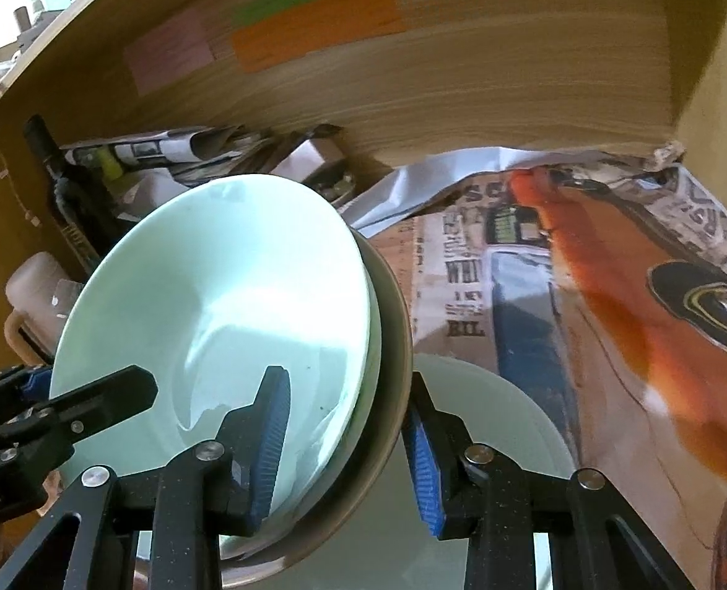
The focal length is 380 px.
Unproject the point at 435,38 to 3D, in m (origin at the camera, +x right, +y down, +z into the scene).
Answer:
(0.081, -0.273, 0.339)

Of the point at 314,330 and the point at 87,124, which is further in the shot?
the point at 87,124

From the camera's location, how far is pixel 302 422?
0.427ft

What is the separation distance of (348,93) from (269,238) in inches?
12.99

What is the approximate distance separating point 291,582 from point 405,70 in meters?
0.463

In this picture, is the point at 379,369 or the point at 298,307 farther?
the point at 298,307

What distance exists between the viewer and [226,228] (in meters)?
0.159

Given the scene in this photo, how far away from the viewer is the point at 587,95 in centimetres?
33.4

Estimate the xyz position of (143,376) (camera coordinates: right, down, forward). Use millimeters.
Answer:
(-84, 32, 129)

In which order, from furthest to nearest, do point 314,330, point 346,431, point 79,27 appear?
point 79,27 > point 314,330 > point 346,431

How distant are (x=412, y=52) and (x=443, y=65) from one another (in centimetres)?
3.7

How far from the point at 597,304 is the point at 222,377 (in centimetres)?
26.4

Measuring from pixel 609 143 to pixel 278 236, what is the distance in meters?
0.420

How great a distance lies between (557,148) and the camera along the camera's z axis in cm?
38.9

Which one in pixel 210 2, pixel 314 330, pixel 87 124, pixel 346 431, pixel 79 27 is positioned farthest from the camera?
pixel 87 124

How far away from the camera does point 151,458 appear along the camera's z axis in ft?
0.445

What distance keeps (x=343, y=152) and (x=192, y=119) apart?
0.223 m

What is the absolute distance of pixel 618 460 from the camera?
0.162 m

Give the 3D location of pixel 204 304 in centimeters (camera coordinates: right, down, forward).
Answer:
(-7.5, 0.5, 17.1)

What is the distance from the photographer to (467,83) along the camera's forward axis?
36.6 cm

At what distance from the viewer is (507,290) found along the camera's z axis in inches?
11.80

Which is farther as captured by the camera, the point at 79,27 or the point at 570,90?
the point at 570,90

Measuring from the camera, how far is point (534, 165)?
0.408 metres
